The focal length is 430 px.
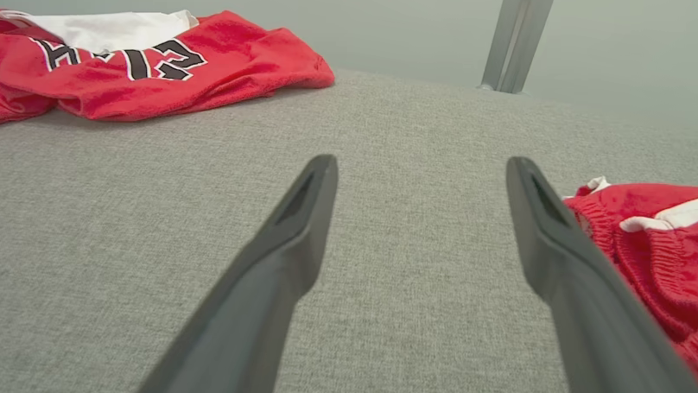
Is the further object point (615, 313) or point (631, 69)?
point (631, 69)

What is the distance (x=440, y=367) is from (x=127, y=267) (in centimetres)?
15.9

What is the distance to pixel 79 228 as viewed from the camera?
24.4 cm

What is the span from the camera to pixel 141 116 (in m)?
0.314

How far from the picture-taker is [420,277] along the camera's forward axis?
227 millimetres

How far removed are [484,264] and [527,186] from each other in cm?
15.4

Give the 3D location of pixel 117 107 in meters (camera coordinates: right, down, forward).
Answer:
(-0.161, -0.063, 0.309)

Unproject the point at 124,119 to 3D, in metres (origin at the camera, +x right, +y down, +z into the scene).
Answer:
(-0.157, -0.055, 0.313)

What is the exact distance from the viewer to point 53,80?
0.307 metres

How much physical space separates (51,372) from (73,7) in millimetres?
759

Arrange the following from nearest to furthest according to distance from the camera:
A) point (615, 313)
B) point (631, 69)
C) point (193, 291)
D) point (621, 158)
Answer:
point (615, 313), point (193, 291), point (621, 158), point (631, 69)

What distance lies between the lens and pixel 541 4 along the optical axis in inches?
24.36

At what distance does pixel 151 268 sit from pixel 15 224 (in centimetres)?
8.4

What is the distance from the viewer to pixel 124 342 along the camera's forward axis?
0.200m

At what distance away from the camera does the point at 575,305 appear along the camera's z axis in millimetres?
68

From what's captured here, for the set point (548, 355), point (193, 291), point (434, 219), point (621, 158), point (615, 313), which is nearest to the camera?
point (615, 313)

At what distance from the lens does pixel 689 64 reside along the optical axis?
62.6cm

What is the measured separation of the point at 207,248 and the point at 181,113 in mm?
141

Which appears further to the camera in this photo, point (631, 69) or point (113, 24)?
point (631, 69)

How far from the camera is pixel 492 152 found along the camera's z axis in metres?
0.318

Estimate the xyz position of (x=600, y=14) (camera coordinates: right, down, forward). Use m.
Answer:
(0.407, -0.295, 0.607)

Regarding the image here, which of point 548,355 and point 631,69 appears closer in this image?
point 548,355

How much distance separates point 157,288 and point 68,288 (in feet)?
0.133
